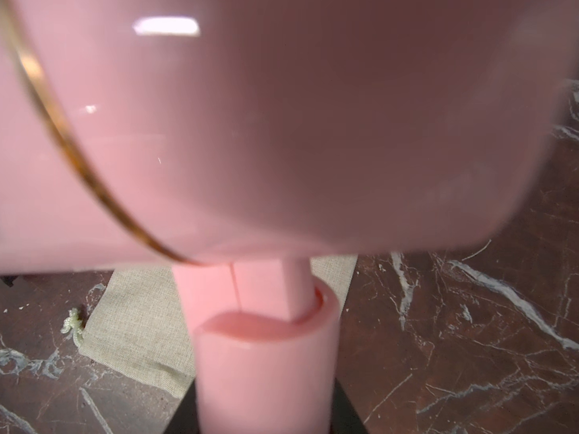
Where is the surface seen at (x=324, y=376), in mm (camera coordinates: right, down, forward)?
(7, 33, 61)

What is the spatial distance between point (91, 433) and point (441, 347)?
1.043ft

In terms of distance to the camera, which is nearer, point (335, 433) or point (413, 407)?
point (335, 433)

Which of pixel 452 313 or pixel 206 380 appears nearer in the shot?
pixel 206 380

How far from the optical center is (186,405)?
0.227 ft

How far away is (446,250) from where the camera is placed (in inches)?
10.60

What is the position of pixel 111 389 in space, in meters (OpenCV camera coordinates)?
(-0.162, 0.145, 0.226)

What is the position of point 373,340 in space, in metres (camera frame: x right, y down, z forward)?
(0.074, 0.104, 0.250)

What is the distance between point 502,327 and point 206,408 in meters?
0.29

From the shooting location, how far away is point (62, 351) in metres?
0.23

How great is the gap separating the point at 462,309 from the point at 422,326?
4.0cm

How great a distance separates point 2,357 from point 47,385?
5.2 cm

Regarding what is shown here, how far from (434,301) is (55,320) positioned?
356 mm

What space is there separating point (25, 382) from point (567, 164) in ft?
1.81

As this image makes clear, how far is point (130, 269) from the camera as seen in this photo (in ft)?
0.80

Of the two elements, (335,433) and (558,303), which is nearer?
(335,433)

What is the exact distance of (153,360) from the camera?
0.23 m

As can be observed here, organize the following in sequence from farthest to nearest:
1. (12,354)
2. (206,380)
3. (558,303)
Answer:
1. (558,303)
2. (12,354)
3. (206,380)

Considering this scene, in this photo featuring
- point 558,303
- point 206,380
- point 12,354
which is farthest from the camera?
point 558,303

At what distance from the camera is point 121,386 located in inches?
8.95

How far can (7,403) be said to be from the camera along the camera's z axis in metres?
0.22

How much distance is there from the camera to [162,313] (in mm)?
239

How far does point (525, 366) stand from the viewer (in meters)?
0.26
